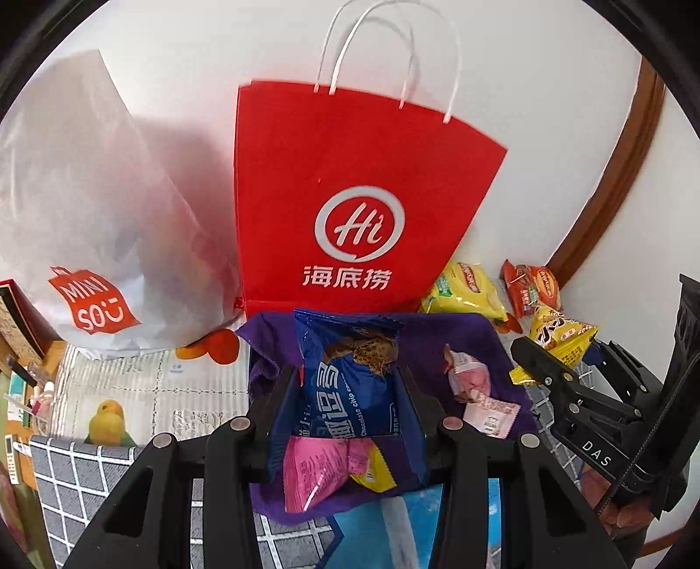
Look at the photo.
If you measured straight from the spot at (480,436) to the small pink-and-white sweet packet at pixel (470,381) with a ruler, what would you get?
23.8 cm
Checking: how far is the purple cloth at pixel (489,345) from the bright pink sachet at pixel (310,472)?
30.1 cm
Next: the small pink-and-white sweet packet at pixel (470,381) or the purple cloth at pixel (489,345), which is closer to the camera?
the small pink-and-white sweet packet
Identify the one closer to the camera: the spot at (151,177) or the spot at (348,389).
the spot at (348,389)
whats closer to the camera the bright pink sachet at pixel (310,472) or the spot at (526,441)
the spot at (526,441)
